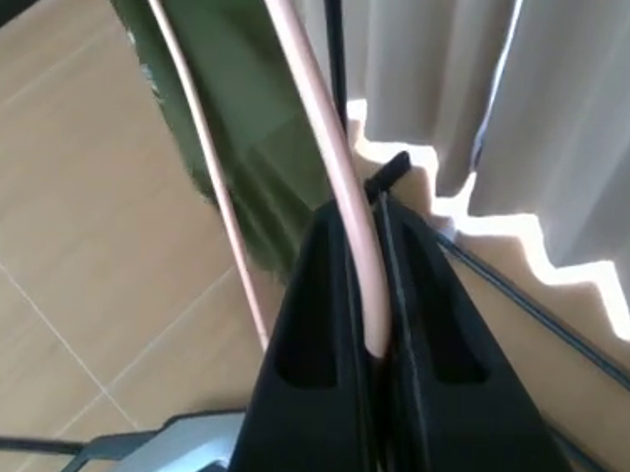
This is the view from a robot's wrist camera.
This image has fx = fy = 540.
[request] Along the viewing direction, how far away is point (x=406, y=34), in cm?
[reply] 82.1 cm
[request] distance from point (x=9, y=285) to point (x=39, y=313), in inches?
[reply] 4.4 in
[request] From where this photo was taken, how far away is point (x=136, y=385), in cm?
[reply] 107.5 cm
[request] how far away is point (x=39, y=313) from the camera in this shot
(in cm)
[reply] 117.4 cm
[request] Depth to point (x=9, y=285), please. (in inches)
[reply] 47.8 in
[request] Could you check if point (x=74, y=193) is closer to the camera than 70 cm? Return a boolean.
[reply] False
